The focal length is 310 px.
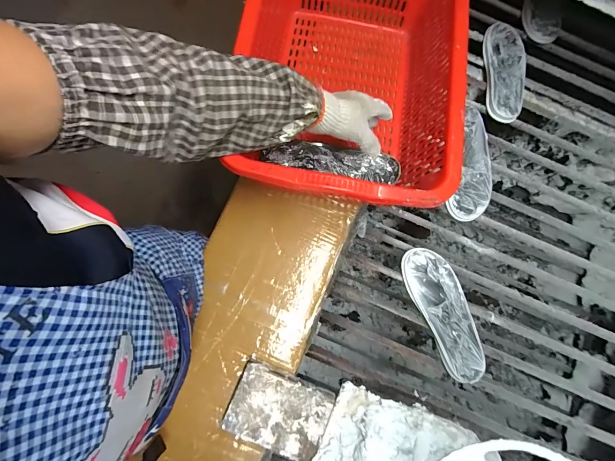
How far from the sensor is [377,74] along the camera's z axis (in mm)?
702

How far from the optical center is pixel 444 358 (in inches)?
24.26

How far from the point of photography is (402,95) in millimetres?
694

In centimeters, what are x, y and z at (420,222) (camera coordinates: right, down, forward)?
(24.9, -1.8, 69.1)

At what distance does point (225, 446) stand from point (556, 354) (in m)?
1.129

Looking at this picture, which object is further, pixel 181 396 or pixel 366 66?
pixel 366 66

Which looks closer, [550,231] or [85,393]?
[85,393]

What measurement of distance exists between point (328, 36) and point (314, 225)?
43.9 cm

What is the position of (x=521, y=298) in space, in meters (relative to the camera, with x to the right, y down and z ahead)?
(0.464, 0.148, 0.682)

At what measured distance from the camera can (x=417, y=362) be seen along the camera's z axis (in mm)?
1180

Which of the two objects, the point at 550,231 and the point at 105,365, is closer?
the point at 105,365

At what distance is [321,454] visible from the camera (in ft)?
1.618

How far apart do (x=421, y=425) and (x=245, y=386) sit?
0.288 m

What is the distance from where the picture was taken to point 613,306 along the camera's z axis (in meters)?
0.717

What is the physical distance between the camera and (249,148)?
0.438m

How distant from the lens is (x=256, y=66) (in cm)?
40.1

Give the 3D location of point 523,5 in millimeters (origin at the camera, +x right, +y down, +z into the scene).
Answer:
(570, -596, 833)

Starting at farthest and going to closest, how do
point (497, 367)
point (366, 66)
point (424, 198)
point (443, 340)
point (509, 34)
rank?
1. point (497, 367)
2. point (509, 34)
3. point (366, 66)
4. point (443, 340)
5. point (424, 198)

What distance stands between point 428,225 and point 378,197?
0.289 m

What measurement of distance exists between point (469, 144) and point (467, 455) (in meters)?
0.613

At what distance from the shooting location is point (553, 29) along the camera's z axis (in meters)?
0.817

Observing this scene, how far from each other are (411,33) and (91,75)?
0.713 metres

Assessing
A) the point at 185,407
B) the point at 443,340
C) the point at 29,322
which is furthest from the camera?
the point at 443,340
